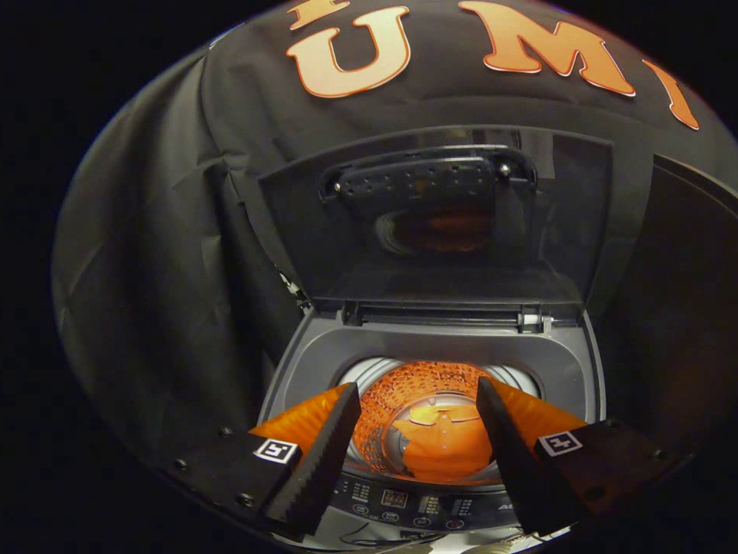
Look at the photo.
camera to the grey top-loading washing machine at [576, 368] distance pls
20 centimetres
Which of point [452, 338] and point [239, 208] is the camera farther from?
point [239, 208]
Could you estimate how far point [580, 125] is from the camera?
28 centimetres
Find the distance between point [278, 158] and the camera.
63 centimetres
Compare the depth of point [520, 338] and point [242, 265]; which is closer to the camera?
point [520, 338]
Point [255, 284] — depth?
80 centimetres
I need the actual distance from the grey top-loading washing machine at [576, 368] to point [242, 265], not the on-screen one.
89 centimetres
